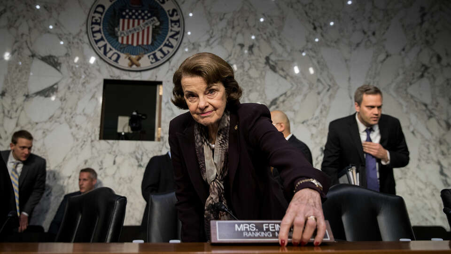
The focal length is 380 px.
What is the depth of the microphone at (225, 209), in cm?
128.4
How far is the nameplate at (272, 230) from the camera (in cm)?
89.6
